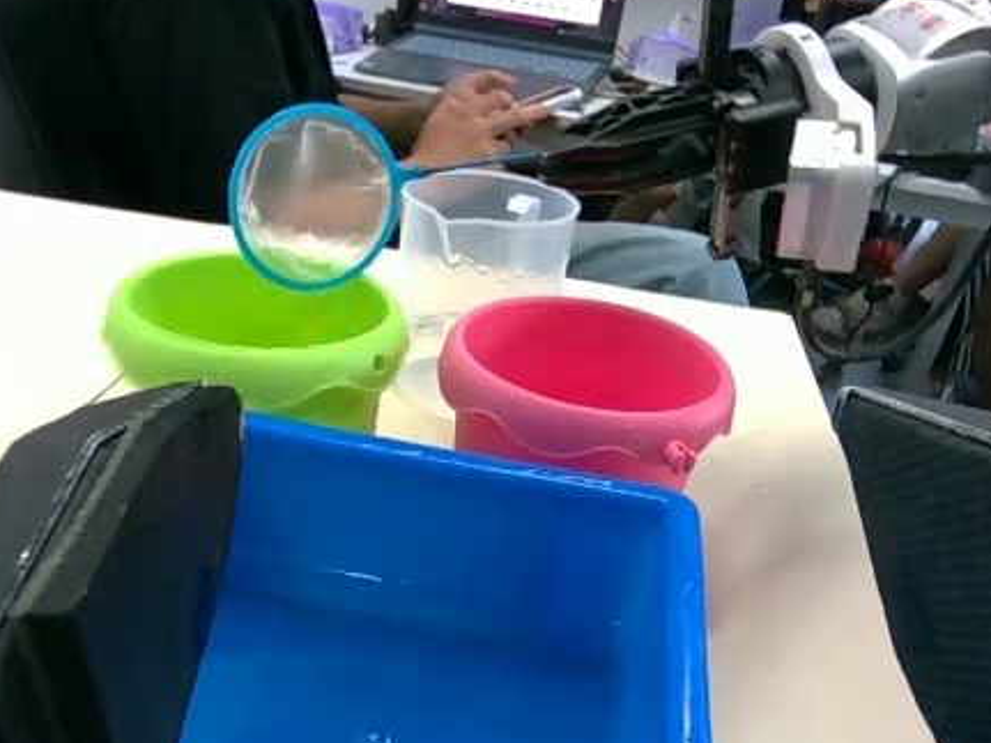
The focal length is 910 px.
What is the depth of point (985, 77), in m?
0.343
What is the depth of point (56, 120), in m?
0.844
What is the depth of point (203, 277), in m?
0.350
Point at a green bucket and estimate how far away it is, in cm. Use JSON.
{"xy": [198, 318], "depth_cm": 35.4}
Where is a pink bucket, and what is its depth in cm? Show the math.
Location: (667, 394)
Edge pixels: (440, 359), (732, 412)
Span in the image = √((732 - 440)² + (412 - 359)²) = 297 px
Real span ≈ 10.6 cm
Depth = focal length × real span / span in the image = 910 × 10.6 / 297 = 32.5 cm
